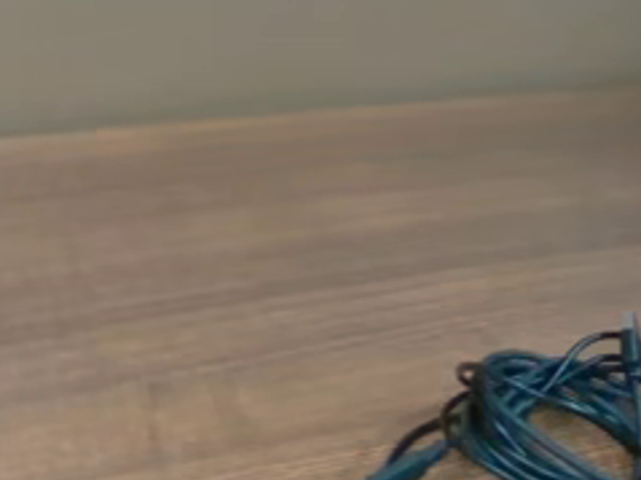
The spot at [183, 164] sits 0.583 m from the camera.
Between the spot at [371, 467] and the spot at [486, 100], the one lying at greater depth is the spot at [486, 100].
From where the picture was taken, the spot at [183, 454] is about 0.361 m away.
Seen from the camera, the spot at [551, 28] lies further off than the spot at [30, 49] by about 0.139 m.
